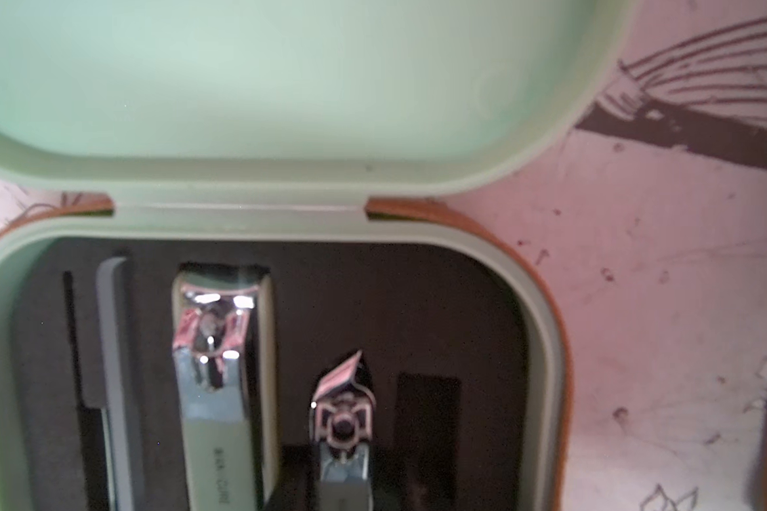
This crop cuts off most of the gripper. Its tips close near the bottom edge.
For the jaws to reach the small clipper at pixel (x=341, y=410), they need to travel 0 inches left, 1 inch up and 0 inches back.
